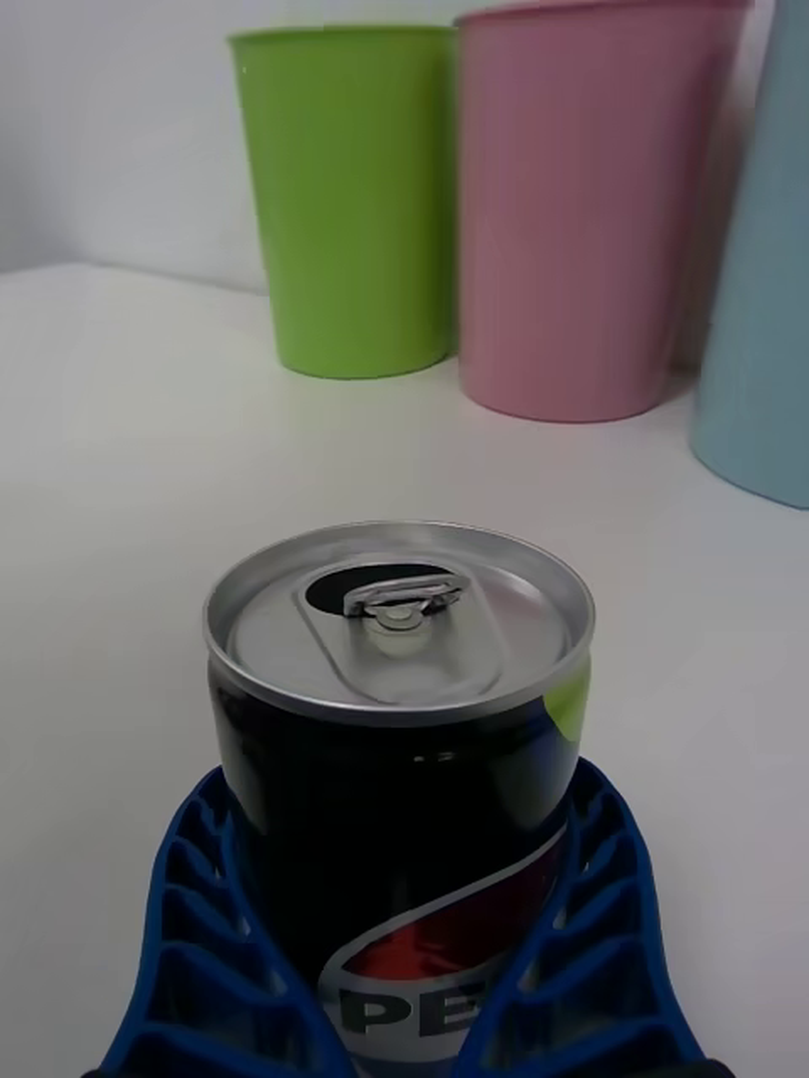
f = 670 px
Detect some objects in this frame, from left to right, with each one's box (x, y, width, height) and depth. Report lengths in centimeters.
- green plastic cup: [231, 25, 224, 354], 41.8 cm
- pink plastic cup: [458, 0, 290, 421], 34.0 cm
- light blue plastic cup: [693, 0, 116, 509], 34.3 cm

